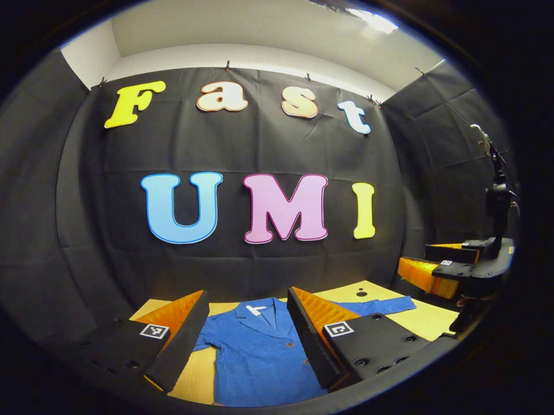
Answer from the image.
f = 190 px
[INFO] sensor-to-surface at x=200, y=76 distance: 65.7 cm
[INFO] depth offset the surface at x=226, y=305 relative to the blue button-front shirt at x=251, y=351: 32.0 cm
[INFO] the surface at x=235, y=334 vs the surface at x=335, y=143 nearer camera: the surface at x=235, y=334
